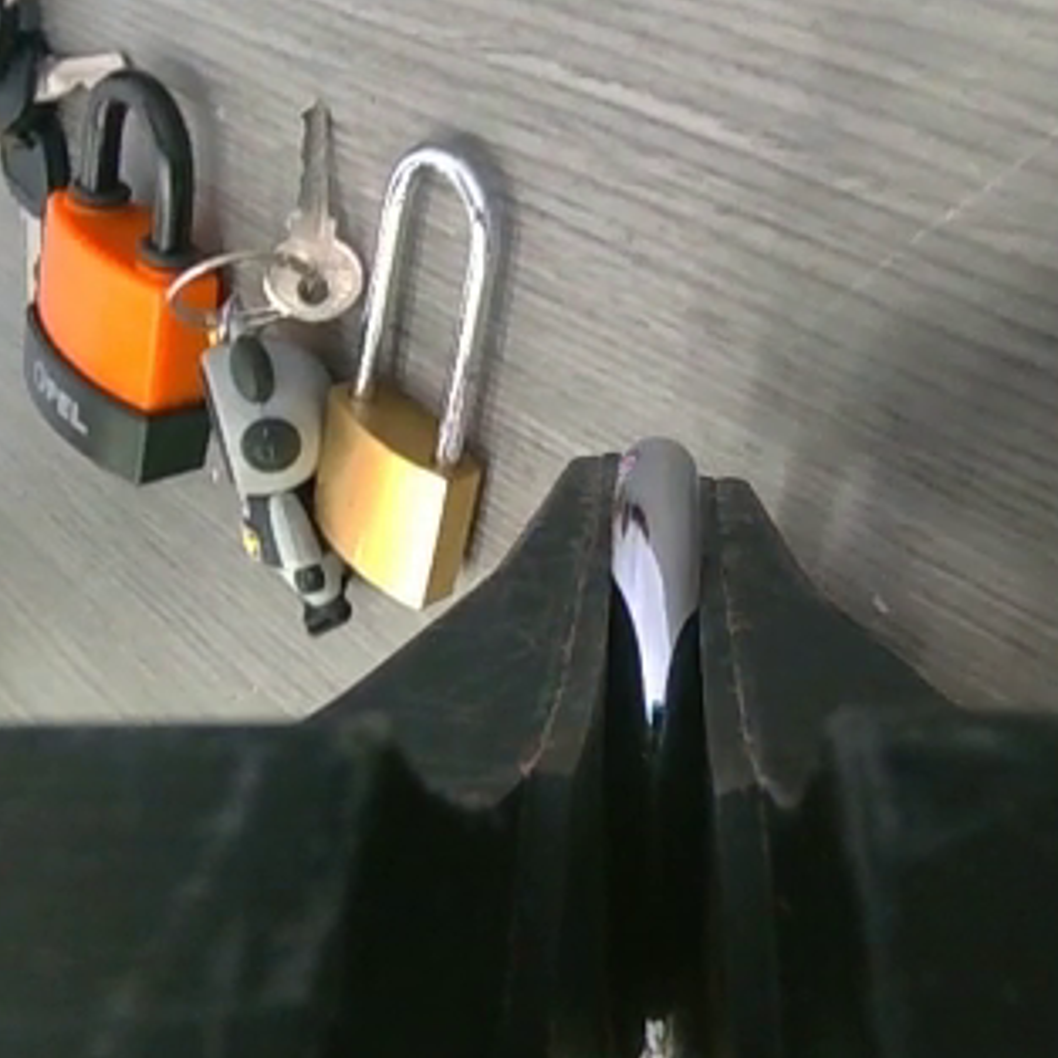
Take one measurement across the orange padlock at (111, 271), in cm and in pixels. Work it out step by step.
Real size ≈ 7.2 cm
Opposite edges: (103, 83), (120, 475)
Size in pixels = √((120 − 103)² + (475 − 83)²) = 392 px
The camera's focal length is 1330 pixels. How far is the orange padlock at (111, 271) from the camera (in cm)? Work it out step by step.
Distance = focal length × real size / size in pixels = 1330 × 7.2 / 392 = 24.4 cm
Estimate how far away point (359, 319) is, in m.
0.22
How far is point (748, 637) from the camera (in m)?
0.09
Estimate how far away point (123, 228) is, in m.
0.24
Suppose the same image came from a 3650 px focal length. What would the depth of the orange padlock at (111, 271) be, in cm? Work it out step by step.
Distance = focal length × real size / size in pixels = 3650 × 7.2 / 392 = 67.0 cm
